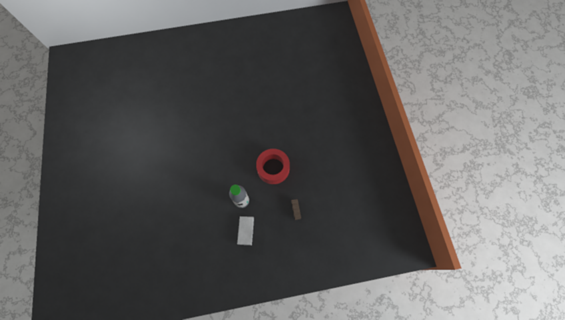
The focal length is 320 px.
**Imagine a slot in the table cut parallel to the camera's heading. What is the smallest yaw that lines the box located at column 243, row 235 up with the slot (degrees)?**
4 degrees

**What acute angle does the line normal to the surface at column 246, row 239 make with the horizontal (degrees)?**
90 degrees

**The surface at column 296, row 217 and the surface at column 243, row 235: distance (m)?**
0.19 m

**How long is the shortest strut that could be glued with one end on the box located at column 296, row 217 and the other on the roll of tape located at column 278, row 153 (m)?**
0.08 m

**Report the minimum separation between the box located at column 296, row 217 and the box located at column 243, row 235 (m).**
0.14 m

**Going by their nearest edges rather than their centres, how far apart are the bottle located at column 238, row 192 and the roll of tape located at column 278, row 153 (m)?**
0.08 m

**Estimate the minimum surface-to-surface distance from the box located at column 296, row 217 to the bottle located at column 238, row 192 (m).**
0.15 m

